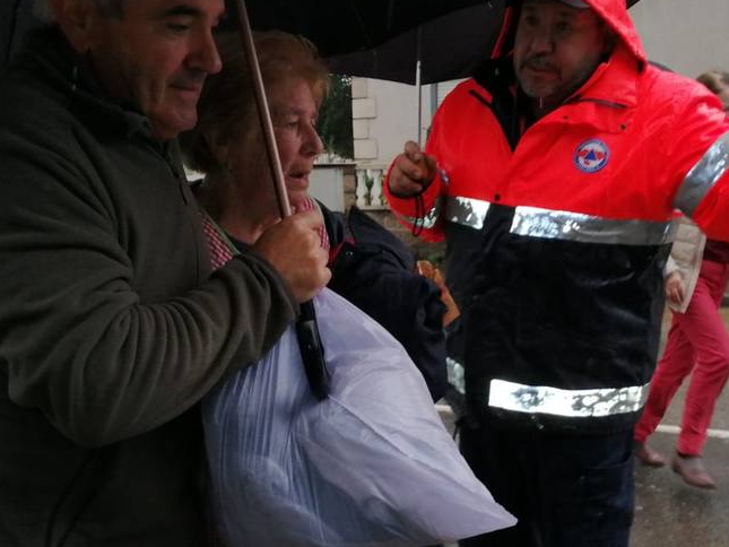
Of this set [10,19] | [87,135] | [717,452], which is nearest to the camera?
[87,135]

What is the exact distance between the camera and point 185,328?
159 cm

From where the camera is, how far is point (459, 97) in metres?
3.05

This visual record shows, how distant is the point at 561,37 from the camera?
2738mm

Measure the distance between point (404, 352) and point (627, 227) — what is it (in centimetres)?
102

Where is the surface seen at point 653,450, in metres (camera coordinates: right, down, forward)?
(1.45, 0.89, 5.89)

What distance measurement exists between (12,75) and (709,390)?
4.21 m

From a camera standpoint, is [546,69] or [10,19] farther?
[546,69]

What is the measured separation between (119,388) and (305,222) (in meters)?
0.43

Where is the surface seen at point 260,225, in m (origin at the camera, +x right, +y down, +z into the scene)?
(-0.19, -0.09, 2.21)

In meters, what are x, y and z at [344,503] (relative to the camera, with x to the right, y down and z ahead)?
(-0.03, 0.32, 1.65)

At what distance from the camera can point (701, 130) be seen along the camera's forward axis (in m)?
2.57

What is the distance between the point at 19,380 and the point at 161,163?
0.42m

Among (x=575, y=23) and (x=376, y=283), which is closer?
(x=376, y=283)

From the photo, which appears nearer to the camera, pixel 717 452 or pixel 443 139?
pixel 443 139

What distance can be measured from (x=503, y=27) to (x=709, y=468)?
3249 millimetres

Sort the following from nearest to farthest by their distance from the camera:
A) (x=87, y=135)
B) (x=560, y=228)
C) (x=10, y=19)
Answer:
1. (x=87, y=135)
2. (x=10, y=19)
3. (x=560, y=228)

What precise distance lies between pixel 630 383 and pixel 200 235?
4.48 ft

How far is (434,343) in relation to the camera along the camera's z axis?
2142 millimetres

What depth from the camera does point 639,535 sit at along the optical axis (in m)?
4.65

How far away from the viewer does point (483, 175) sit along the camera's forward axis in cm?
289

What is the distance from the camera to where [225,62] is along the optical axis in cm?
213

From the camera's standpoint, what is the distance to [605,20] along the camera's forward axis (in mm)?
2669
